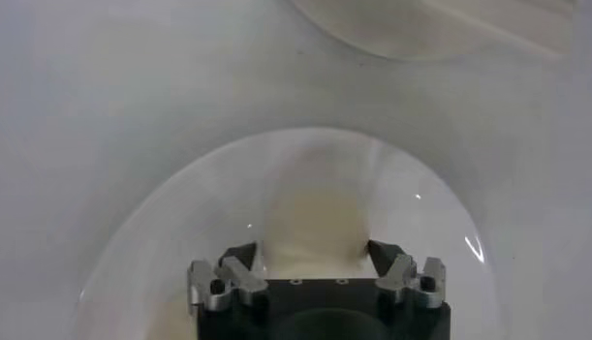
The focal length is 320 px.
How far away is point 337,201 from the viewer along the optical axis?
0.784 feet

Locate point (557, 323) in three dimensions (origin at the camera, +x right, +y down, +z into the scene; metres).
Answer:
(0.262, 0.154, 0.313)

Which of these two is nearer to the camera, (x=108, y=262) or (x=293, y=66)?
(x=108, y=262)

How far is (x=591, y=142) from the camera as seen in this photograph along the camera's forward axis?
0.33 m

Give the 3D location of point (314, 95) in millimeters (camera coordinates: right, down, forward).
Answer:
(14, -58, 251)

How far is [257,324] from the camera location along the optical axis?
0.14 metres

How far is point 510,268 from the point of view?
29.8 centimetres

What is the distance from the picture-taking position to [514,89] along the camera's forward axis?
30.3 centimetres

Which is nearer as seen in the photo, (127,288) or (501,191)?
(127,288)

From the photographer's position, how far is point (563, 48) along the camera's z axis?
1.045 feet

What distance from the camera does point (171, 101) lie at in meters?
0.22

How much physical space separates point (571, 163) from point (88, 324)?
0.43m

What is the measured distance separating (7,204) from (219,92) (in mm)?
151

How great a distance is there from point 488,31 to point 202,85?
0.854ft

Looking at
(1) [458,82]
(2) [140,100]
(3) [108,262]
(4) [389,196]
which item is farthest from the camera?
(1) [458,82]

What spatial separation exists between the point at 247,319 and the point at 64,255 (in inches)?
5.76

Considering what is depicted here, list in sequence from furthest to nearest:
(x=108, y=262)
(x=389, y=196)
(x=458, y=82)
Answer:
(x=458, y=82) > (x=389, y=196) > (x=108, y=262)

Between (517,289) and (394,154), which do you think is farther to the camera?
(517,289)

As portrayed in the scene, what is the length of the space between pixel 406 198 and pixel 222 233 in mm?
141

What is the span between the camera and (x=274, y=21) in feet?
0.80

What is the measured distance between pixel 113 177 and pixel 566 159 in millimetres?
409

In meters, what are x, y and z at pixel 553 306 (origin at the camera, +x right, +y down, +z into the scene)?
(0.257, 0.136, 0.312)

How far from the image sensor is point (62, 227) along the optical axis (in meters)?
0.20
